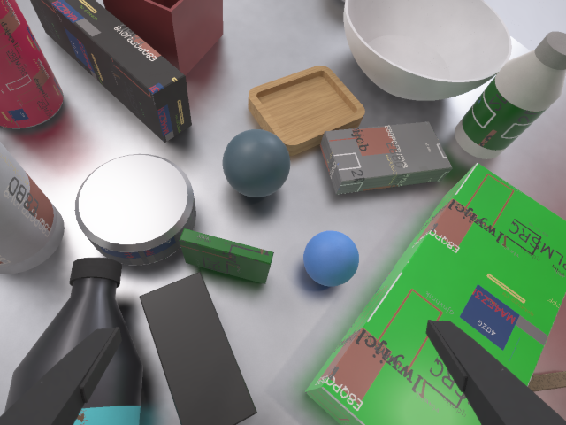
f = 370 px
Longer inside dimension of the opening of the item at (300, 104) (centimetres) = 8
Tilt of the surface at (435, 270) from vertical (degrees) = 90
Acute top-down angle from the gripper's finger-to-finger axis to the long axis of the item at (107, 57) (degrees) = 45
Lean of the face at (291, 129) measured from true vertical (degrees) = 90
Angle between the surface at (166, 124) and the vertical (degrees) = 0
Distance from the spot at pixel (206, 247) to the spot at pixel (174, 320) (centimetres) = 5
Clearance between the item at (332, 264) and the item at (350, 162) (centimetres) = 5
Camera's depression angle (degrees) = 61
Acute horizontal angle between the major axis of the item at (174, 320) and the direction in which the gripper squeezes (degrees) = 65
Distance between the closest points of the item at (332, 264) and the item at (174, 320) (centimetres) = 7
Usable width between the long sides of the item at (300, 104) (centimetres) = 6
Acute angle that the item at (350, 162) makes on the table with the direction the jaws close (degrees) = 11
